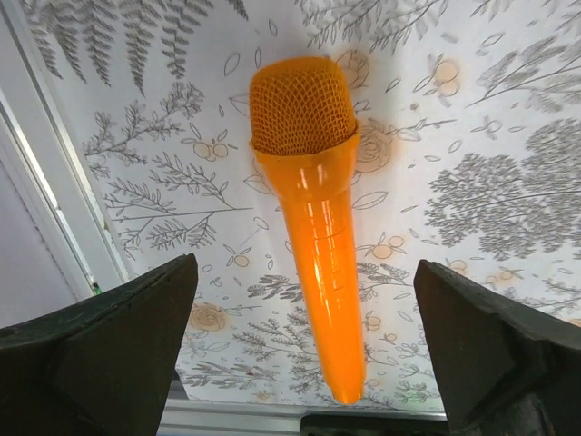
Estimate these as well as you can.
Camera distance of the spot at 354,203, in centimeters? 21.9 cm
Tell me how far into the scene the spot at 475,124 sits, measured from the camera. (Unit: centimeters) 18.5 cm
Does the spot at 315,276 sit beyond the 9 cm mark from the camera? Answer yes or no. yes
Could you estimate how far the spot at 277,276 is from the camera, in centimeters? 25.7 cm
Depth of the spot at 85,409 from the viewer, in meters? 0.080 m
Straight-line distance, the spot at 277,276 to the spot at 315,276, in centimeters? 5.6 cm
